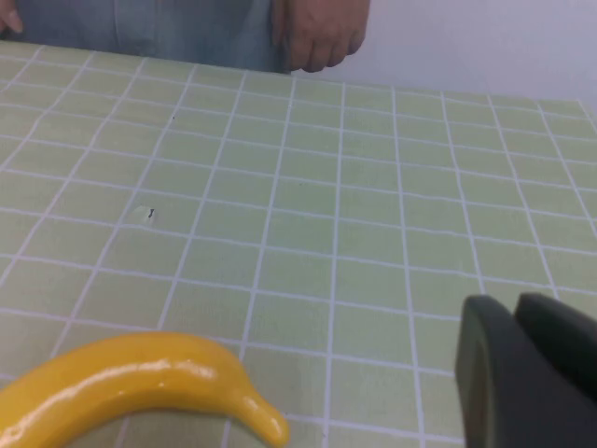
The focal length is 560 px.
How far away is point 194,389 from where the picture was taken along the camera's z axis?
0.890 feet

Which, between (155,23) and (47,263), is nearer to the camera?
(47,263)

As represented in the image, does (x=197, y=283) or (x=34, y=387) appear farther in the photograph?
(x=197, y=283)

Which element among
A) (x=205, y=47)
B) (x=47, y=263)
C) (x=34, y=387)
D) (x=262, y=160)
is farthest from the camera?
(x=205, y=47)

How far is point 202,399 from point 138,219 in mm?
156

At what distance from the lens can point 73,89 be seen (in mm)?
500

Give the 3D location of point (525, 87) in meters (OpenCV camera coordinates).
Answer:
(0.288, -0.188, 0.720)

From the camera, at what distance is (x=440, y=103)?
1.805 ft

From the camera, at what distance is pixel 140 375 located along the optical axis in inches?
10.45

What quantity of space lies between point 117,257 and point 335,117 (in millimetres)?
245

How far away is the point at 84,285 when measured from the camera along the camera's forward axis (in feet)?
1.11

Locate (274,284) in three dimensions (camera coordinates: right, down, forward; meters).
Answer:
(-0.014, 0.030, 0.353)

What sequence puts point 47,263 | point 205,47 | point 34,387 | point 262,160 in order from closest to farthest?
1. point 34,387
2. point 47,263
3. point 262,160
4. point 205,47

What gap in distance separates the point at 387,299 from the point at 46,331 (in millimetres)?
198

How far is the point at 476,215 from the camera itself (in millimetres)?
427

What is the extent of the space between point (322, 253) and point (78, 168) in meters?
0.19

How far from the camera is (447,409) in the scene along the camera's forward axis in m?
0.30

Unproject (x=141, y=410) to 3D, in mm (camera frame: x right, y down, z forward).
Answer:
(-76, 86, 280)

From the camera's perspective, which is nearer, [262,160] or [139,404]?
[139,404]

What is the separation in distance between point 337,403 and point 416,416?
4.1 centimetres

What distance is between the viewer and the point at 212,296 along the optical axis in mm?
340

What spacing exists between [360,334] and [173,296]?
0.11 meters

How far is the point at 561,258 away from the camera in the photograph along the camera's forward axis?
40.1cm
